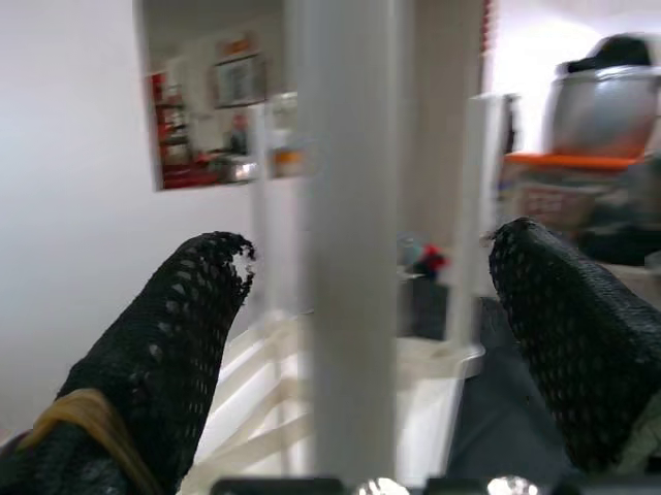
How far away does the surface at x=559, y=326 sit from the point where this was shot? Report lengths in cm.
7.1
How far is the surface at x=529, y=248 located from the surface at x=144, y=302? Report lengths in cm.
7.1
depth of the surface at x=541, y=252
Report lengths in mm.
78
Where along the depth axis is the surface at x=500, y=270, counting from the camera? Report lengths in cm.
9.3
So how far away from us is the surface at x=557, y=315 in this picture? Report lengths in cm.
7.2
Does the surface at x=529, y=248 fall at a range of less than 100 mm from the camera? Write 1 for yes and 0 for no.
1
